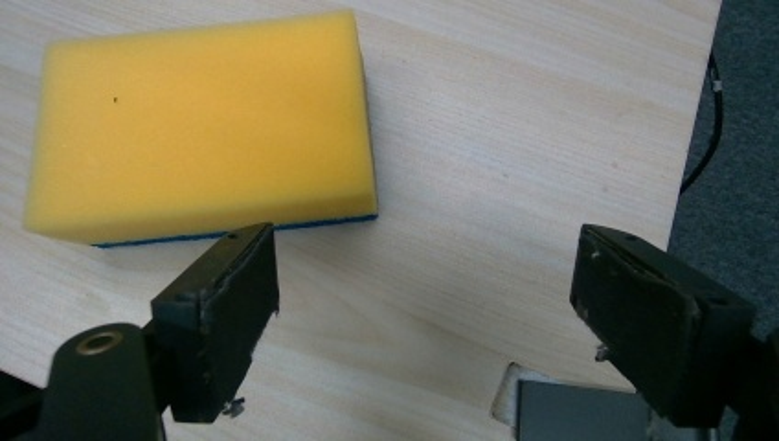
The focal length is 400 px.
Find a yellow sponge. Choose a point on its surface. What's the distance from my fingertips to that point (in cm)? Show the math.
Where the fingertips would meet: pixel (420, 243), depth ≈ 11.2 cm
Yellow sponge: pixel (204, 138), depth ≈ 12.7 cm
Ahead = object depth - fingertip depth = 12.7 - 11.2 = 1.5 cm
Right of the fingertips ≈ -6.8 cm
Down from the fingertips ≈ -3.3 cm
Straight-line distance = sqrt(ahead^2 + right^2 + down^2) = sqrt(1.5^2 + (-6.8)^2 + (-3.3)^2) = 7.7 cm
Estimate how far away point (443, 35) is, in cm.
17.5
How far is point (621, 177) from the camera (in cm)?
15.8
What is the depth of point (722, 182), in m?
0.859
